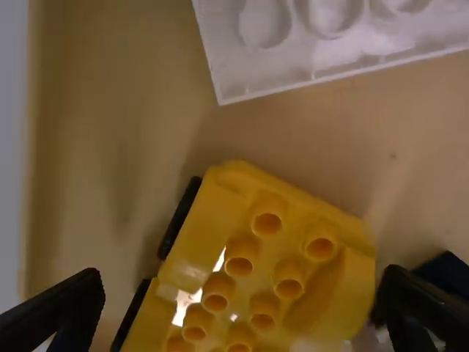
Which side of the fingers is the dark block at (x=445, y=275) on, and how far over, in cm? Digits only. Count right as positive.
+7.3

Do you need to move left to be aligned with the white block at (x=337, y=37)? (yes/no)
no

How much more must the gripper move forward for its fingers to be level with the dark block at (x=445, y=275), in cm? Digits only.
0.6

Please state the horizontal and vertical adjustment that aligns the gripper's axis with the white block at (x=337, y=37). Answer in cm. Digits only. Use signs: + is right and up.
+2.3, +7.3

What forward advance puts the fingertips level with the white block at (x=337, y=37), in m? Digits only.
0.006

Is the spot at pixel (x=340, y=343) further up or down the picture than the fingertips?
down

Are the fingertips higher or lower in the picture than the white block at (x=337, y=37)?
lower

